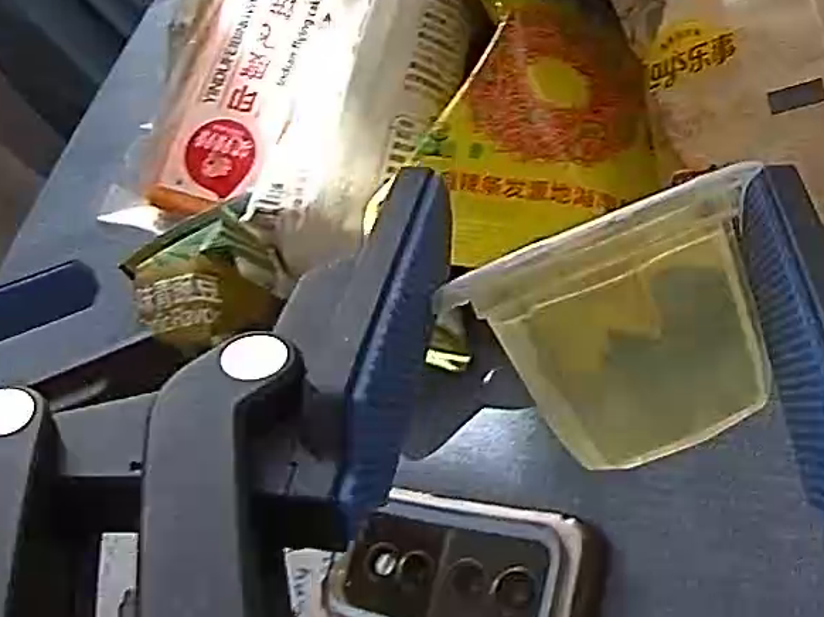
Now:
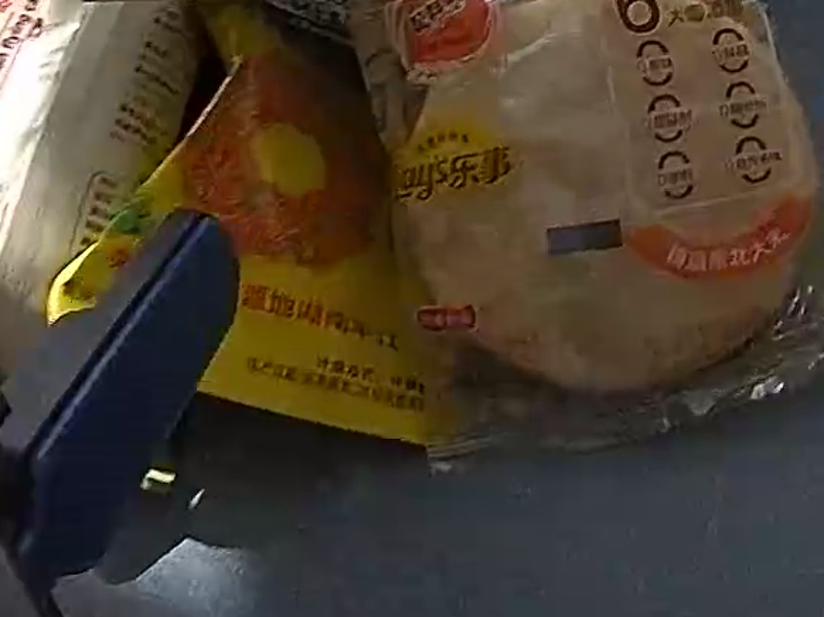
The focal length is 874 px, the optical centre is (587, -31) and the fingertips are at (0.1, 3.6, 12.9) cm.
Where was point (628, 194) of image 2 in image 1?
out of view
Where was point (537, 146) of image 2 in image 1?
[753, 31]
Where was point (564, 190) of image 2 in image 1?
[777, 62]
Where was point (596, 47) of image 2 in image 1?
out of view
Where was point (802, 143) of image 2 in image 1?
out of view
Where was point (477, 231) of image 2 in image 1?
[714, 105]
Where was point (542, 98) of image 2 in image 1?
out of view
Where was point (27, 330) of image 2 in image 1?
[342, 249]
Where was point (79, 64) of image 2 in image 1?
[373, 35]
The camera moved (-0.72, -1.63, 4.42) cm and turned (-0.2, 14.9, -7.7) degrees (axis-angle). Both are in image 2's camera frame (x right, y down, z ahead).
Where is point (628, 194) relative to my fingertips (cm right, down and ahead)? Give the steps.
In image 1: out of view, so can't triangulate
Depth: about 14.4 cm
Right of the camera = (x - centre x) * depth / focal length = (628 - 587) * 14.4 / 874 = 0.7 cm
Down from the camera = (y - centre y) * depth / focal length = (194 - (-31)) * 14.4 / 874 = 3.7 cm
Offset = (right, down, depth) - fingertips = (0.7, 3.7, 14.4) - (0.1, 3.6, 12.9) = (0.6, 0.1, 1.5) cm
Between the fingers? maybe
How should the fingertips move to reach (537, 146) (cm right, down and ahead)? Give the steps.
In image 1: (753, 31)
Lens distortion: small
With the camera's turn undone = (753, 31) rotated by (0.2, -14.9, 7.7) degrees = (515, 33)
Shift in y = 33 - 146 = -113 px
Pixels from centre = 33 - (-31) = 64 px
Depth = (focal length * move down - pixels from centre * move ahead) / shift = (874 * (-1.63) - 64 * 4.42) / (-113) = (-1424.62 - 282.88) / (-113) = -1707.5 / (-113) = 15.1 cm
Right of the camera = (x - centre x) * depth / focal length = (537 - 587) * 15.1 / 874 = -0.9 cm
Down from the camera = (y - centre y) * depth / focal length = (146 - (-31)) * 15.1 / 874 = 3.1 cm
Offset = (right, down, depth) - fingertips = (-0.9, 3.1, 15.1) - (0.1, 3.6, 12.9) = (-1.0, -0.5, 2.2) cm
Between the fingers? no
